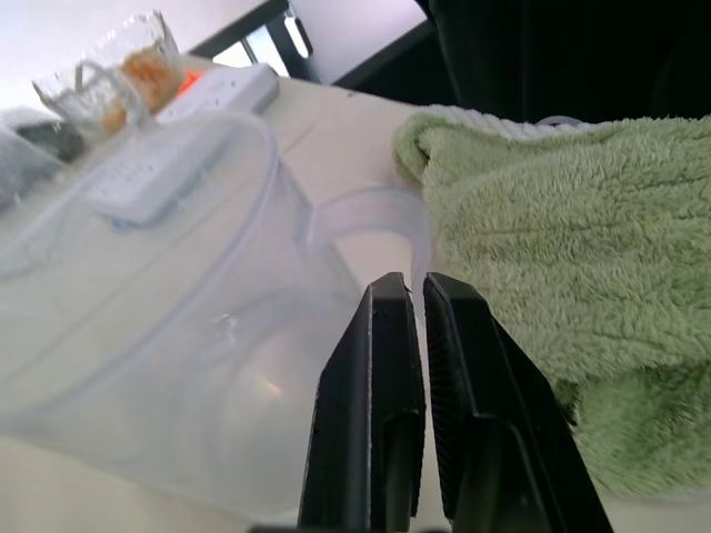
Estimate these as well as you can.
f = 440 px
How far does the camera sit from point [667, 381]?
Point [667, 381] sits 12 centimeters from the camera.
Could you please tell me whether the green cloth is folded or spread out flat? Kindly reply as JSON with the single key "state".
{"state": "folded"}
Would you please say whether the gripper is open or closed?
Nearly closed, with a narrow gap
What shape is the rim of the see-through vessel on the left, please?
Rounded, with a curved edge
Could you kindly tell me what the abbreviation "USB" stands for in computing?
Universal Serial Bus
